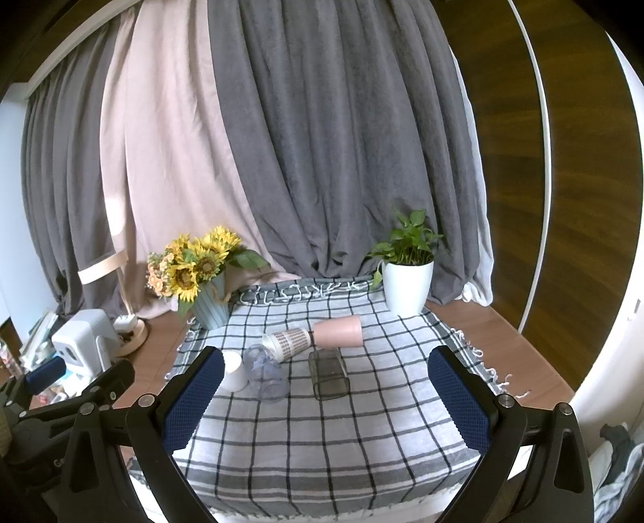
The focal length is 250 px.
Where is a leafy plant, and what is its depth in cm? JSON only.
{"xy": [407, 278], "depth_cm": 58.2}
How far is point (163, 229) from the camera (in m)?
0.632
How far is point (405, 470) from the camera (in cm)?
27.0
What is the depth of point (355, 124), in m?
0.610
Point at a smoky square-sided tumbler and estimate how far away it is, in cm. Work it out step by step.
Location: (328, 374)
Edges: (310, 377), (346, 371)
Size in pixels = √((346 − 310)² + (377 − 371)²) = 36 px
Actual size ≈ 7.3 cm
Depth = focal length × actual size ÷ size in pixels = 250 × 7.3 ÷ 36 = 50.7 cm
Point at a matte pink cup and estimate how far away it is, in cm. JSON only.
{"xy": [338, 331], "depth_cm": 53.3}
